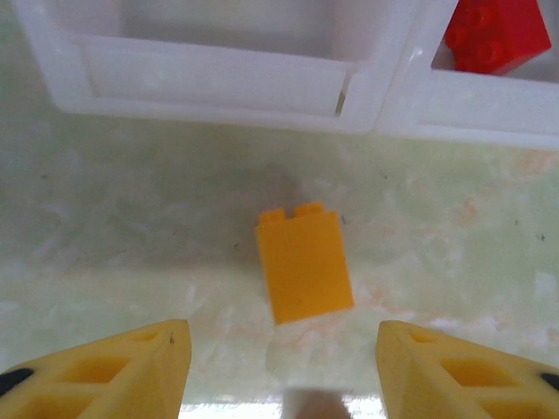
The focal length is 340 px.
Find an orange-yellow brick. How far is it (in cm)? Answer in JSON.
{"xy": [301, 246], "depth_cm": 13.0}
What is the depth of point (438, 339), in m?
0.077
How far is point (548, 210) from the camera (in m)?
0.179
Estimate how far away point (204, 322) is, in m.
0.155
